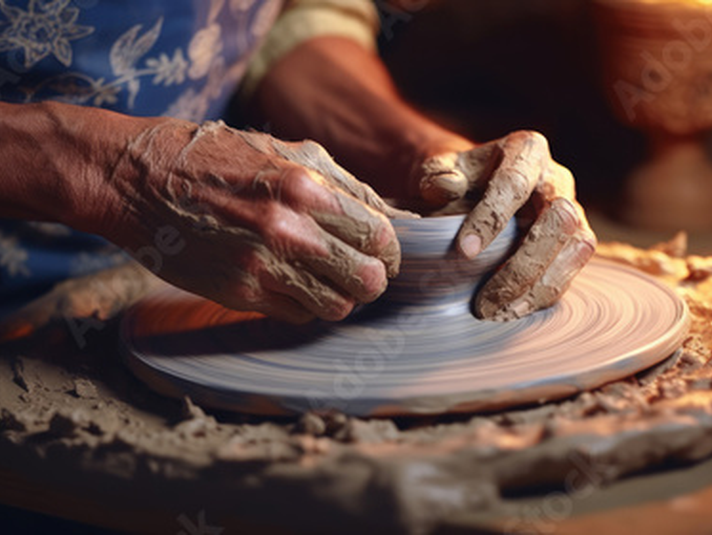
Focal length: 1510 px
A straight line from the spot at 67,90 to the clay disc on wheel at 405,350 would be 299mm long.
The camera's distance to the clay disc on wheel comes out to 778mm.
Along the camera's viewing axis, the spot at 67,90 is 927mm out.
